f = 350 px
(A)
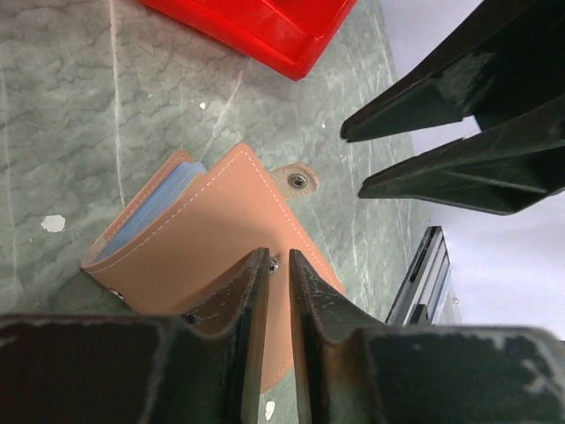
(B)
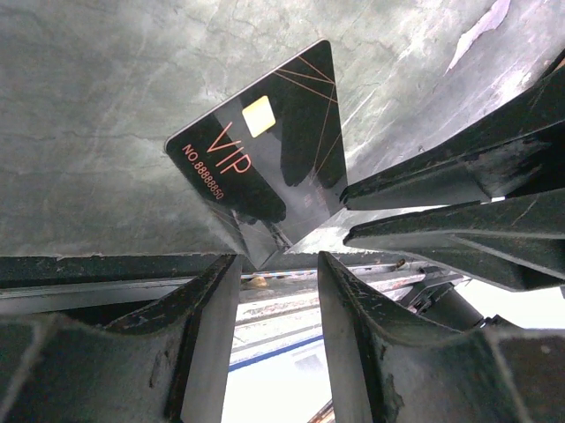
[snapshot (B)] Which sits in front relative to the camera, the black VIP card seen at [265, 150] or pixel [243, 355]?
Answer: black VIP card seen at [265, 150]
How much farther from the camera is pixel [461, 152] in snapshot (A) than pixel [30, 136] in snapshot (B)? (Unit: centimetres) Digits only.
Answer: 7
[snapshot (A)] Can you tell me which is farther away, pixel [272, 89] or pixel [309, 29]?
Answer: pixel [272, 89]
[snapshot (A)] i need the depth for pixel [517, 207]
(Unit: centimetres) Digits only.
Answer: 17
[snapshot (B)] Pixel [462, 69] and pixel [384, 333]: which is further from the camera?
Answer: pixel [462, 69]
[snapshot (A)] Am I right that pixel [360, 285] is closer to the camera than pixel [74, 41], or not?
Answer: no
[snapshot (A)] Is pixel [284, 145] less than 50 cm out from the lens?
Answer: yes
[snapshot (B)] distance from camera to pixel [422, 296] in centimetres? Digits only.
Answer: 41
